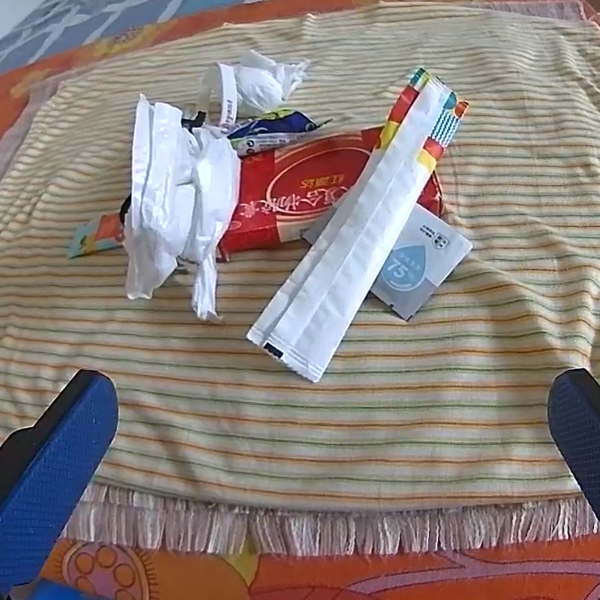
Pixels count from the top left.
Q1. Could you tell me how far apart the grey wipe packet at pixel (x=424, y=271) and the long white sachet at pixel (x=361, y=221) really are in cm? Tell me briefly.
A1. Just about 4.3 centimetres.

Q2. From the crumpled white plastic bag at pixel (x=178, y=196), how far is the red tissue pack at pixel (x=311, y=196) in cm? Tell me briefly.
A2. Estimated: 9.8 centimetres.

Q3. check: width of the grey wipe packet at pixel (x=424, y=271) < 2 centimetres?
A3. No

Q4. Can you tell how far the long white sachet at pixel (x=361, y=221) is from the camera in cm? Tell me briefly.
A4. Around 27.6 centimetres.

